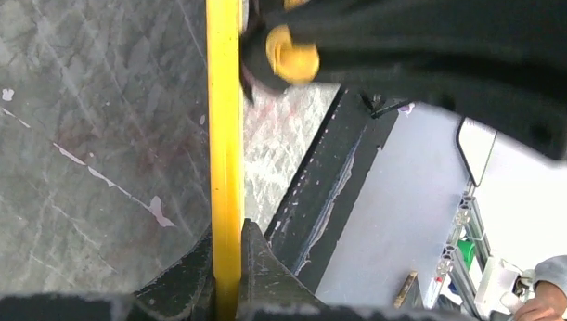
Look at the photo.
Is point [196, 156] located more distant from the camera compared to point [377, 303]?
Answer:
Nope
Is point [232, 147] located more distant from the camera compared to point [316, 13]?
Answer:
Nope
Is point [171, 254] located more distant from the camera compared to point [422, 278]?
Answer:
Nope
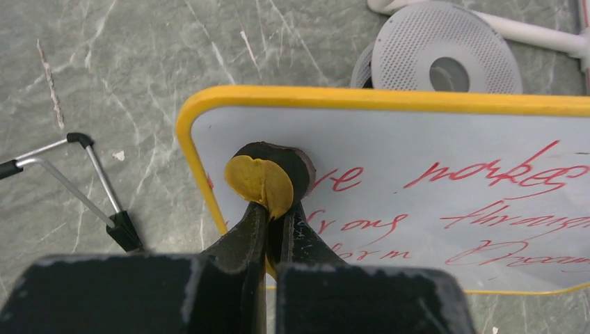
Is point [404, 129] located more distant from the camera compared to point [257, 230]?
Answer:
Yep
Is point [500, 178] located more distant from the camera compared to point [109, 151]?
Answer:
Nope
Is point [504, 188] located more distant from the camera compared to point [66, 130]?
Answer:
Nope
